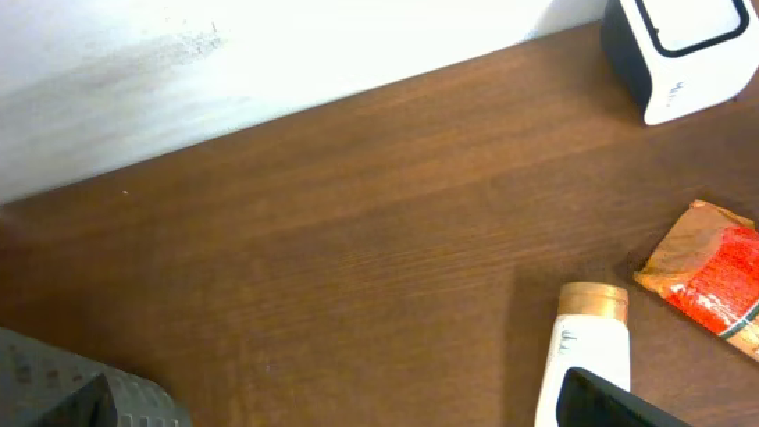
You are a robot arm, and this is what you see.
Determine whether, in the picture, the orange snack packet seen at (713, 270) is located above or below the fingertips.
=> above
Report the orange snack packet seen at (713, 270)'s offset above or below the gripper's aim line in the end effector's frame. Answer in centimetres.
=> down by 9.9 centimetres
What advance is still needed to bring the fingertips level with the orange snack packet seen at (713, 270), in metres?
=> 0.221 metres
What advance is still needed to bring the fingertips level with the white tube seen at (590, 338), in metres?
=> 0.195 metres
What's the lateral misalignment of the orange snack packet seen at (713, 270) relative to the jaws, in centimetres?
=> right by 28.2 centimetres
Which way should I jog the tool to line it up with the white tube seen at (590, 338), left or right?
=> right
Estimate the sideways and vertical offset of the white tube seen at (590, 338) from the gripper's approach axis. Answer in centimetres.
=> right by 18.6 centimetres, down by 14.2 centimetres
